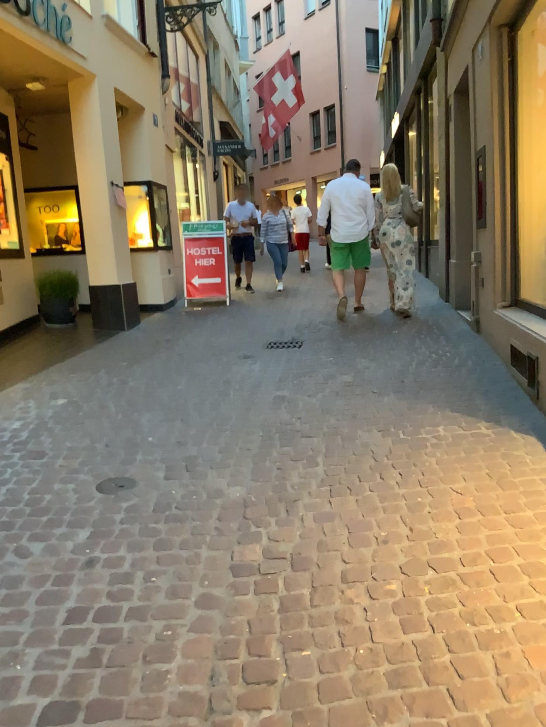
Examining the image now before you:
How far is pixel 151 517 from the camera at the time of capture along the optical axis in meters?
2.74

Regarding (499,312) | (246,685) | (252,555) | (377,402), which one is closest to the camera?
(246,685)

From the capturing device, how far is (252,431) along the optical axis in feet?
12.4

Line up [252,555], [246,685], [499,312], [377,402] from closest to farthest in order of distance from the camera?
[246,685] < [252,555] < [377,402] < [499,312]

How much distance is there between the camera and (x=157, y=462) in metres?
3.35

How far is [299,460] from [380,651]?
151cm

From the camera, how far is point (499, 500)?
2600 millimetres

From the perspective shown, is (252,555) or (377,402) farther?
(377,402)

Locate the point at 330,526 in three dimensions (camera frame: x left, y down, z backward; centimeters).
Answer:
(-24, 67, -256)

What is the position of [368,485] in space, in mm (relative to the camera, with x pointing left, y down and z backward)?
(-445, 571, -2892)

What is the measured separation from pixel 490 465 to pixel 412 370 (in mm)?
1842

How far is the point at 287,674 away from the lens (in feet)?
5.85

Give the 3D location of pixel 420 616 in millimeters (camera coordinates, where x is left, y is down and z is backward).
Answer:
(-462, 792, -1951)

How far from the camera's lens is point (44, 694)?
1.74 meters

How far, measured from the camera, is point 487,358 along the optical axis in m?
4.79

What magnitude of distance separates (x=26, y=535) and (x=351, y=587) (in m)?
1.39

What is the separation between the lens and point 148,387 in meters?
4.77

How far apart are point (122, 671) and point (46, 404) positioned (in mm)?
2931

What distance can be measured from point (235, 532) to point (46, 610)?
2.58 ft

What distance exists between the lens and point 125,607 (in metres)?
2.12

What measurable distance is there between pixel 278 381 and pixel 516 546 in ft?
8.82

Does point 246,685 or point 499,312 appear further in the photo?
point 499,312
